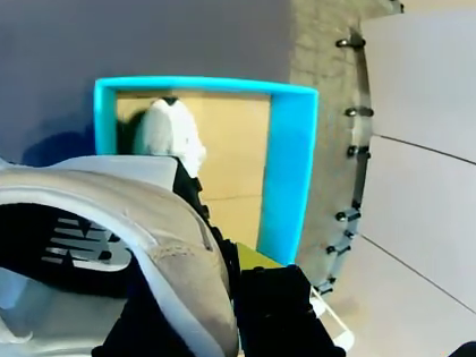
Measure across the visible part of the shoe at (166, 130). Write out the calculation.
Physical span ≈ 10.1 cm
Edges: (142, 120), (203, 145)
Apparent span = √((203 - 142)² + (145 - 120)²) = 66 px
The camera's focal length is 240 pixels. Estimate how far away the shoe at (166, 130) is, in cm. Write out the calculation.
Depth = focal length × physical span / apparent span = 240 × 10.1 / 66 = 36.7 cm
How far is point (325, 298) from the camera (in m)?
1.93
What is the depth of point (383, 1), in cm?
140.3
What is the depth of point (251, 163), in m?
0.47
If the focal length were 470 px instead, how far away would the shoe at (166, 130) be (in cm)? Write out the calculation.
Depth = focal length × physical span / apparent span = 470 × 10.1 / 66 = 71.9 cm
